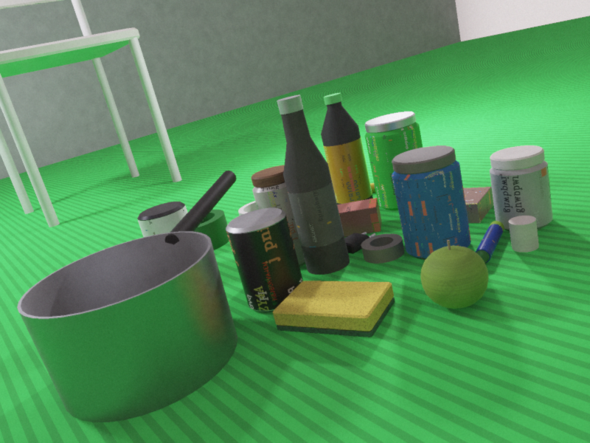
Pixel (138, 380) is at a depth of 478 mm.
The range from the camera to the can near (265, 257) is 600 mm.
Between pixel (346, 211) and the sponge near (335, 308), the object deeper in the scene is pixel (346, 211).
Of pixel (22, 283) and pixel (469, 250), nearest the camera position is pixel (469, 250).
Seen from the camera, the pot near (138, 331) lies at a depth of 467 mm.
